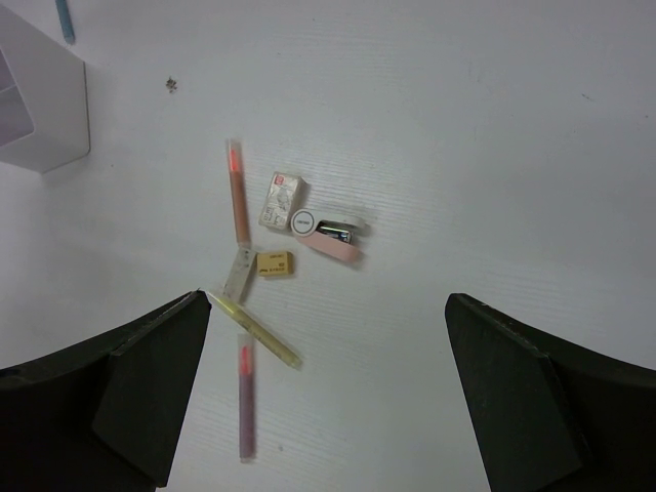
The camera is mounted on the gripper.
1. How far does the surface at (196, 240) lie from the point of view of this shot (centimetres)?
Approx. 43.4 centimetres.
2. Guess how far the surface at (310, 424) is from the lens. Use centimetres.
Approx. 36.4 centimetres.
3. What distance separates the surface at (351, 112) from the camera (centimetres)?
Approx. 39.9 centimetres.
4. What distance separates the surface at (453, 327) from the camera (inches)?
Approx. 5.5 inches.
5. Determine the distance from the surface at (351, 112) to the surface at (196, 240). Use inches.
Approx. 8.3 inches.
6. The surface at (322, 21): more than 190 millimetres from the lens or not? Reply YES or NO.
YES.
